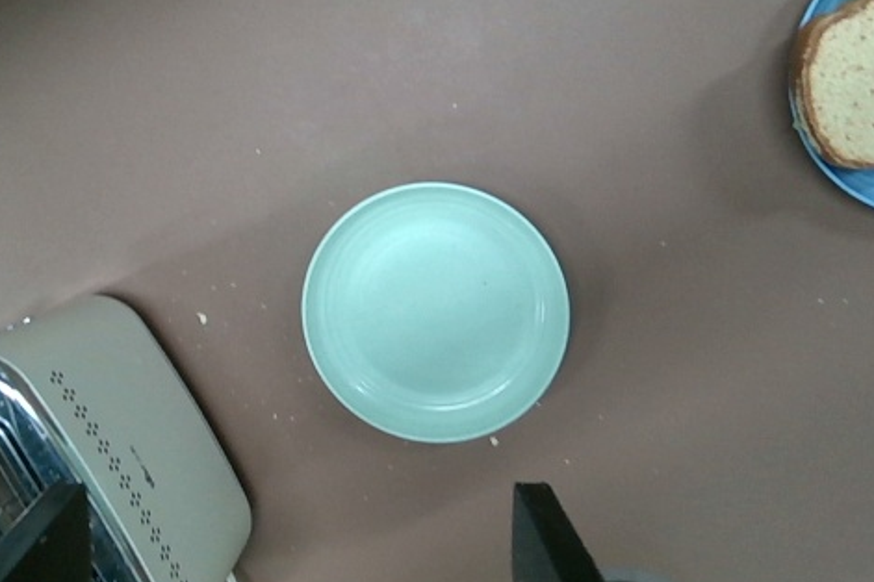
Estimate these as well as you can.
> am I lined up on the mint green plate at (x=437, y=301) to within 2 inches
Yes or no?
No.
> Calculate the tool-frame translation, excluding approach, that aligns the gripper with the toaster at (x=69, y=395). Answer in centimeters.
16.8 centimeters to the left / 7.1 centimeters down.
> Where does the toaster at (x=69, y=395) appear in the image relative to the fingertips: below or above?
Above.
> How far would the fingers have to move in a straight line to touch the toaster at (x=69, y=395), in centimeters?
33.9 centimeters.
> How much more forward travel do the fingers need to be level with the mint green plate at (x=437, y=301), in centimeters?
38.5 centimeters.
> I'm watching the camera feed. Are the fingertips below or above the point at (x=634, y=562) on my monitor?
Above.
